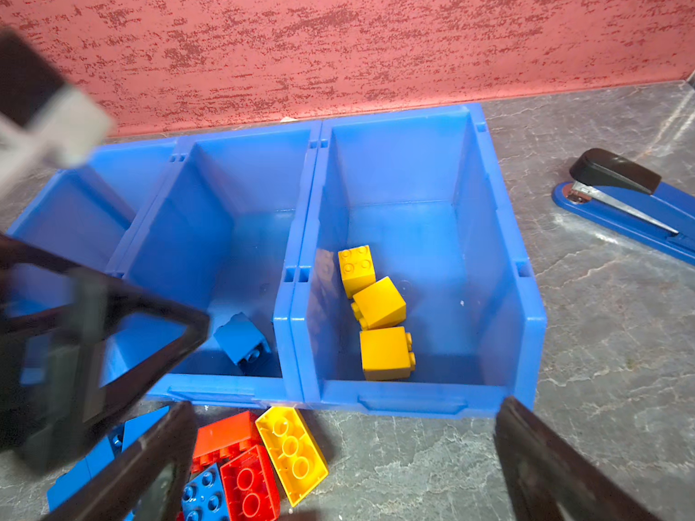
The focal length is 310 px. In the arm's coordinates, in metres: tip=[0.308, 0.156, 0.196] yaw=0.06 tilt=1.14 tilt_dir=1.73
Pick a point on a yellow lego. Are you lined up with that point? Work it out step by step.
Yellow lego: pixel (290, 444)
Going straight down, the gripper lands at: (391, 472)
Offset right in the picture ≈ -0.076 m
Offset up in the picture ≈ 0.017 m
Picture right, in the arm's axes = (cos(yaw), sin(yaw)) = (cos(0.06), sin(0.06)) = (0.998, 0.060)
Picture up, in the arm's axes = (-sin(yaw), cos(yaw)) = (-0.060, 0.998)
Move = offset right * picture right + offset up * picture up = -0.076 * (0.998, 0.060) + 0.017 * (-0.060, 0.998) = (-0.077, 0.012) m
Goal = tip + move = (0.308, 0.156) + (-0.077, 0.012) = (0.231, 0.168) m
Distance to move = sqrt((-0.077)^2 + 0.012^2) = 0.078 m
Lined up (within 0.02 m)? 0.078 >= 0.02, so no
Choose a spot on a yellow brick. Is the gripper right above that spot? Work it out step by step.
Yellow brick: pixel (379, 304)
Going straight down, the gripper lands at: (391, 472)
Offset right in the picture ≈ 0.003 m
Offset up in the picture ≈ 0.115 m
Picture right, in the arm's axes = (cos(yaw), sin(yaw)) = (cos(0.06), sin(0.06)) = (0.998, 0.060)
Picture up, in the arm's axes = (-sin(yaw), cos(yaw)) = (-0.060, 0.998)
Move = offset right * picture right + offset up * picture up = 0.003 * (0.998, 0.060) + 0.115 * (-0.060, 0.998) = (-0.004, 0.115) m
Goal = tip + move = (0.308, 0.156) + (-0.004, 0.115) = (0.304, 0.271) m
Distance to move = sqrt((-0.004)^2 + 0.115^2) = 0.115 m
Lined up (within 0.02 m)? 0.115 >= 0.02, so no
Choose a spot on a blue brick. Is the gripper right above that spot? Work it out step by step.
Blue brick: pixel (239, 336)
Going straight down, the gripper lands at: (391, 472)
Offset right in the picture ≈ -0.127 m
Offset up in the picture ≈ 0.095 m
Picture right, in the arm's axes = (cos(yaw), sin(yaw)) = (cos(0.06), sin(0.06)) = (0.998, 0.060)
Picture up, in the arm's axes = (-sin(yaw), cos(yaw)) = (-0.060, 0.998)
Move = offset right * picture right + offset up * picture up = -0.127 * (0.998, 0.060) + 0.095 * (-0.060, 0.998) = (-0.132, 0.087) m
Goal = tip + move = (0.308, 0.156) + (-0.132, 0.087) = (0.176, 0.243) m
Distance to move = sqrt((-0.132)^2 + 0.087^2) = 0.158 m
Lined up (within 0.02 m)? 0.158 >= 0.02, so no
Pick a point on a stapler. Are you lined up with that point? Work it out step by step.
Stapler: pixel (619, 193)
Going straight down, the gripper lands at: (391, 472)
Offset right in the picture ≈ 0.241 m
Offset up in the picture ≈ 0.204 m
Picture right, in the arm's axes = (cos(yaw), sin(yaw)) = (cos(0.06), sin(0.06)) = (0.998, 0.060)
Picture up, in the arm's axes = (-sin(yaw), cos(yaw)) = (-0.060, 0.998)
Move = offset right * picture right + offset up * picture up = 0.241 * (0.998, 0.060) + 0.204 * (-0.060, 0.998) = (0.228, 0.218) m
Goal = tip + move = (0.308, 0.156) + (0.228, 0.218) = (0.536, 0.374) m
Distance to move = sqrt(0.228^2 + 0.218^2) = 0.315 m
Lined up (within 0.02 m)? 0.315 >= 0.02, so no
